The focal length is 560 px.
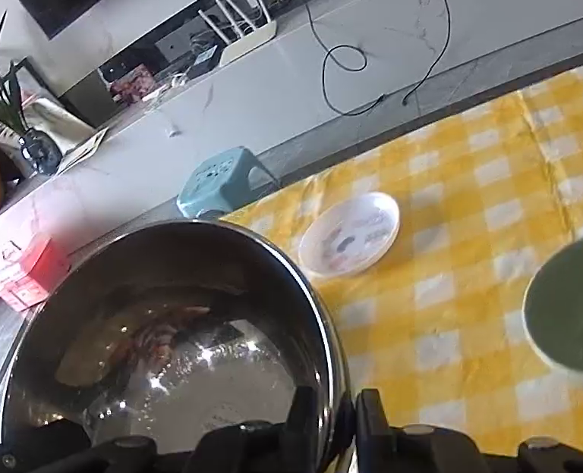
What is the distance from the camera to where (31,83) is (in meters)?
1.911

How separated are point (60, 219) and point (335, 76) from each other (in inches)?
45.16

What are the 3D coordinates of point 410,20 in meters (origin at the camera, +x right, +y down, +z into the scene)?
(0.309, -0.584, 1.429)

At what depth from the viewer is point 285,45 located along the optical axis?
151.7 cm

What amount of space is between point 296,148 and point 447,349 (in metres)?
1.333

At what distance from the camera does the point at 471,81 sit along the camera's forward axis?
139.7 cm

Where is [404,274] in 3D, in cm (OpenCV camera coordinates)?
(8.6, 2.8, 42.8)

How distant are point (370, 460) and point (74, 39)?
80.25 inches

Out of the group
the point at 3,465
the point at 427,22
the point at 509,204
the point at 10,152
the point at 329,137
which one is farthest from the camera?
the point at 10,152

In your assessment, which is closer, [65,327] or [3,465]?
[3,465]

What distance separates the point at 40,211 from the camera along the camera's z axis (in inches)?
78.76

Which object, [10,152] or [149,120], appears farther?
[10,152]

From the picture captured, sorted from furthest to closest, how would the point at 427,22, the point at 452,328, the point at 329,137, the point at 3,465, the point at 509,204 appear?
the point at 329,137, the point at 427,22, the point at 509,204, the point at 452,328, the point at 3,465

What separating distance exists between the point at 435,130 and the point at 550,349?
1.062 ft

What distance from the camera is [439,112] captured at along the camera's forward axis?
4.504 ft

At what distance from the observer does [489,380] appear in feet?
1.051

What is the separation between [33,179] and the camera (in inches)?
81.50

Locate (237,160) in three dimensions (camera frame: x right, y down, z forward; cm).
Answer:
(-13.6, -19.3, 143.2)

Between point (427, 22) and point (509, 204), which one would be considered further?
point (427, 22)

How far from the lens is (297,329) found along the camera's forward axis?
0.518 ft

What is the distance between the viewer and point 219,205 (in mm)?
1402

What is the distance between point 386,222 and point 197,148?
1.357 metres

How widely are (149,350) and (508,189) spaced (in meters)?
0.338
